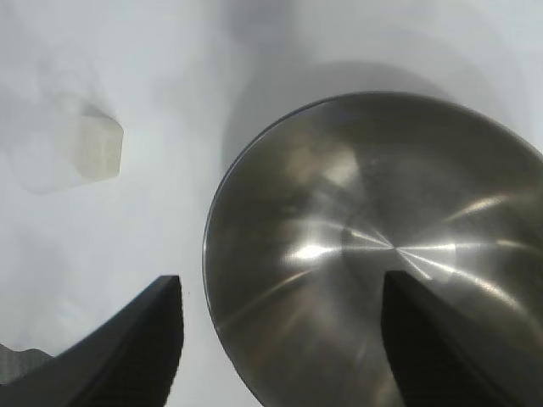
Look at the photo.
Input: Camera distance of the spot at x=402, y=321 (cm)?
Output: about 10.5 cm
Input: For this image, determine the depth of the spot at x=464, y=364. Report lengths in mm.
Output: about 75 mm
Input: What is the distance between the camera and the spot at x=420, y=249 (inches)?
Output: about 11.6 in
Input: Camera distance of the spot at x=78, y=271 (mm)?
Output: about 417 mm
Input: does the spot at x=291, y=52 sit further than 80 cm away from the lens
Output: no
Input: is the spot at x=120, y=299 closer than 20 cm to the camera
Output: no
